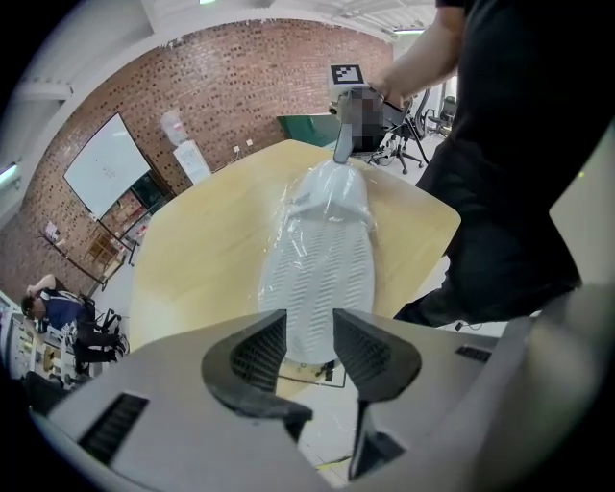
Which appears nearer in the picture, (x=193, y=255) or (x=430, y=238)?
(x=430, y=238)

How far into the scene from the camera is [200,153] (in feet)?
5.607

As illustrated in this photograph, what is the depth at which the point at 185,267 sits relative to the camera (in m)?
0.197

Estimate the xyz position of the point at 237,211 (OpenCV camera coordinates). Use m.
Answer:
(-0.135, -0.055, 0.258)

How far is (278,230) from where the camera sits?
0.211m

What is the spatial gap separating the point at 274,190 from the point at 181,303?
0.827 ft

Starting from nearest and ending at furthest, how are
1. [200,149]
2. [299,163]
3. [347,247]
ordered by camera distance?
1. [347,247]
2. [299,163]
3. [200,149]

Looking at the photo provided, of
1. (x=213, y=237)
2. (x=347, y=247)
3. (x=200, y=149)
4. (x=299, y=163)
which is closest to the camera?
(x=347, y=247)

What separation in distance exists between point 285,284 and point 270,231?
0.351ft

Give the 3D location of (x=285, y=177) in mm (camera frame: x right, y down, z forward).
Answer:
(-50, -141, 305)

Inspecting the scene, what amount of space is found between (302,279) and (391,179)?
0.260 meters

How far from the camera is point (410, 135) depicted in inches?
48.98

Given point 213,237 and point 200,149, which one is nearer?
point 213,237

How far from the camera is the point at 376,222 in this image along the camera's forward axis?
0.632ft

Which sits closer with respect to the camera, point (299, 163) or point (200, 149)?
point (299, 163)

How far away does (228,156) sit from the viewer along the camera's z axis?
6.748 ft

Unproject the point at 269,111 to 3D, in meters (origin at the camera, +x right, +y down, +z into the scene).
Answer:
(-0.665, -2.196, 1.949)

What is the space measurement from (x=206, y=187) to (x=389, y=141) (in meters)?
2.082

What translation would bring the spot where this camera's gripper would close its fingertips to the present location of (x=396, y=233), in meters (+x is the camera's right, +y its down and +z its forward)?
(0.109, -0.064, 0.067)

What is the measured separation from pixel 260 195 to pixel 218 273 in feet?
0.554

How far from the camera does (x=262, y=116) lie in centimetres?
194.7

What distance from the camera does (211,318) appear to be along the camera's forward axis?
144mm

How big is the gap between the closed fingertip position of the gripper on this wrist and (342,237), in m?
0.071

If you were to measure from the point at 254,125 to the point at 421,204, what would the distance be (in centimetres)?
280.1

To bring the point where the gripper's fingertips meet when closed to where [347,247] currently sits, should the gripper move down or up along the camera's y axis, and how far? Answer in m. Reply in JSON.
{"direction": "up", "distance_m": 0.047}

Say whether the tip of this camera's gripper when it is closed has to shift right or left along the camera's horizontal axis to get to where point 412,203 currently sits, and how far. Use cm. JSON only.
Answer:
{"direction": "right", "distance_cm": 16.2}

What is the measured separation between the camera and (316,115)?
1866mm
